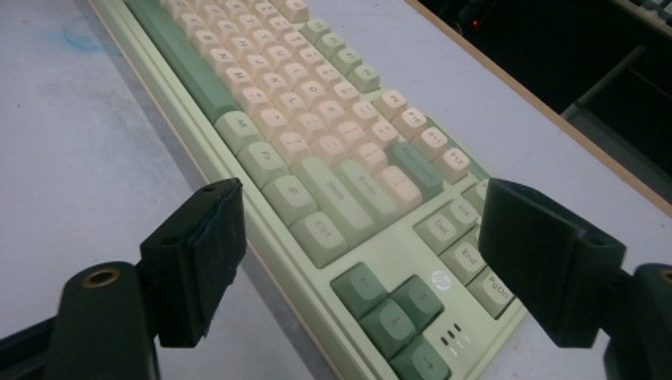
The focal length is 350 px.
Q1. What's the camera depth reading for point 465,208?
A1. 7.4 inches.

Q2. Can you tell how far point 171,203 is from the camera?
A2. 6.5 inches.

Q3. hey which is further back, point 382,165 or the arrow keys located at 389,304
A3. Point 382,165.

Q4. Depth-wise, point 585,89 or point 214,323: which comes first?
A4. Point 214,323.

